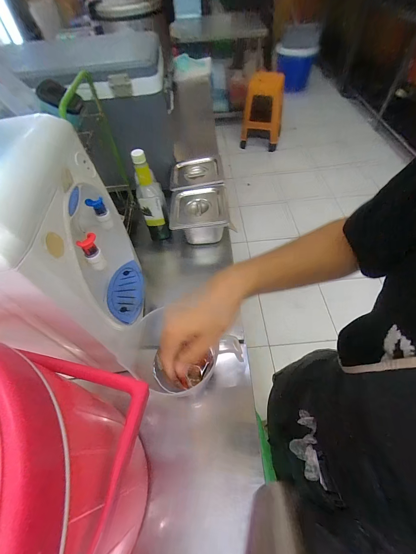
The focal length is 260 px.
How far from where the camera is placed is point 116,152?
29.46 inches

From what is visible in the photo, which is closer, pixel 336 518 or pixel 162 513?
pixel 336 518

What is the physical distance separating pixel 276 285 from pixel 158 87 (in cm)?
68.9

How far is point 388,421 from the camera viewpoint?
0.404m

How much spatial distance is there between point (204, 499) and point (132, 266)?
49.2 centimetres

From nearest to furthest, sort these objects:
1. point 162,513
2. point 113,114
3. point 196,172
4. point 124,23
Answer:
point 162,513 < point 113,114 < point 196,172 < point 124,23

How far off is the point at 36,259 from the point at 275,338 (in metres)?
1.327

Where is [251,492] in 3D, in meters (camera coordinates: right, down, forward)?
(0.079, 0.390, 0.463)

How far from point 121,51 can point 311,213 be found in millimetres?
1666

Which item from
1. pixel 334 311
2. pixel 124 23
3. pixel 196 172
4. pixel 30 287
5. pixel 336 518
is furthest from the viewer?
pixel 124 23

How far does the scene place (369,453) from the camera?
39.2cm

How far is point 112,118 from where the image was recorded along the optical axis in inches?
27.00

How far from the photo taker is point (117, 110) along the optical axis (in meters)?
0.690

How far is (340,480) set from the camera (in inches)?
15.22

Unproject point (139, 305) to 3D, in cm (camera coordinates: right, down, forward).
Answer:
(-15.2, 6.4, 56.7)

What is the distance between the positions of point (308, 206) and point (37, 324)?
2.045 meters

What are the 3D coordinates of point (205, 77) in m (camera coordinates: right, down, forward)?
(-0.017, -1.374, 1.761)

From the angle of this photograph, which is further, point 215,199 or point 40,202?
point 215,199

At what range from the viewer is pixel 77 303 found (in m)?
0.373

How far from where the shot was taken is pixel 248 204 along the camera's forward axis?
2029 millimetres

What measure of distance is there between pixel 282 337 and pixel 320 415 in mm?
1015

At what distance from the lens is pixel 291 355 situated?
4.612 feet

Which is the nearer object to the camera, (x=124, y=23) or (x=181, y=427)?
(x=181, y=427)
